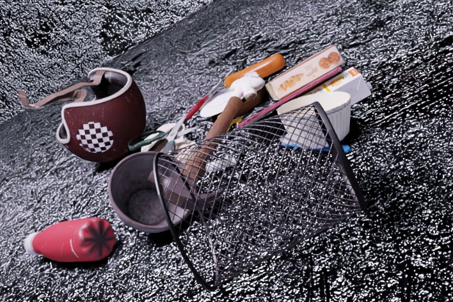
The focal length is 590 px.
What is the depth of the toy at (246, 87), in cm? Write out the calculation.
Edge pixels: (232, 96), (257, 73)
True size across the view ~ 7.4 cm
Size in pixels = sqrt((257 - 232)**2 + (96 - 73)**2) = 34 px
Depth = focal length * true size / size in pixels = 590 * 7.4 / 34 = 128.4 cm
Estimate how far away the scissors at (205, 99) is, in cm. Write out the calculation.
Edge pixels: (182, 122), (223, 81)
True size across the view ~ 13.5 cm
Size in pixels = sqrt((223 - 182)**2 + (122 - 81)**2) = 58 px
Depth = focal length * true size / size in pixels = 590 * 13.5 / 58 = 137.3 cm
